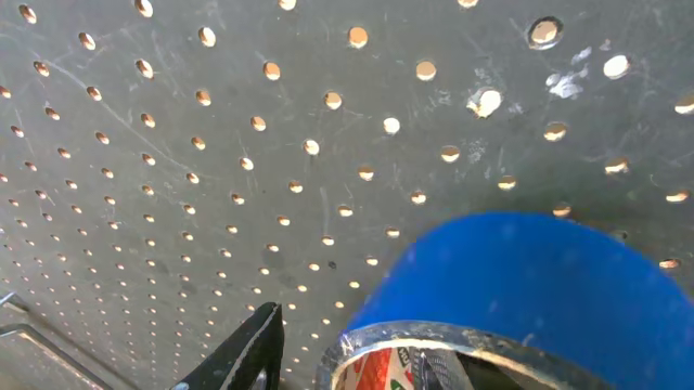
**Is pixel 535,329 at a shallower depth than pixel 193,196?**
Yes.

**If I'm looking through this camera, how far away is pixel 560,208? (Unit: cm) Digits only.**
10.6

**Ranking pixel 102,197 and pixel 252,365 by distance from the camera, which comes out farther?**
pixel 102,197

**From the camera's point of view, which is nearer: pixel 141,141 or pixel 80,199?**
pixel 141,141

